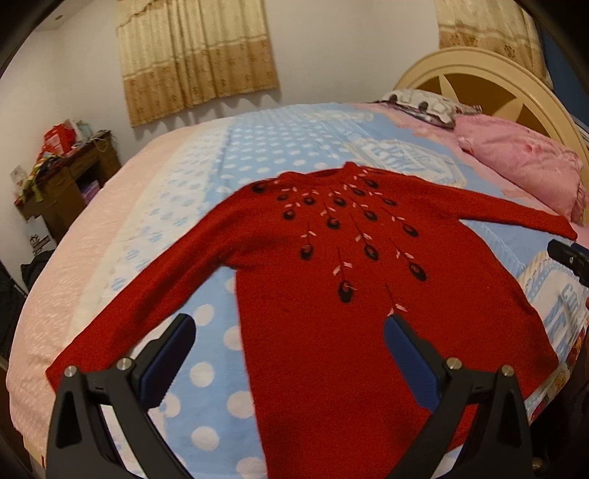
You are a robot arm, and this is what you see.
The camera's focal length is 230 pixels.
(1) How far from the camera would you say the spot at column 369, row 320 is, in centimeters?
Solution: around 22.1 cm
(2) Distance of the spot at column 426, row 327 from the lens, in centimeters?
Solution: around 20.1 cm
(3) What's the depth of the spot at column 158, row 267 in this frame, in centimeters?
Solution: around 30.1 cm
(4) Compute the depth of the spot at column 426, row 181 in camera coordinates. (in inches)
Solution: around 16.6 in
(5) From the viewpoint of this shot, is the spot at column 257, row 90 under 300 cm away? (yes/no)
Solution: yes
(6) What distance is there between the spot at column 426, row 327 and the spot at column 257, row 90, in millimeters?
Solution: around 2271 mm
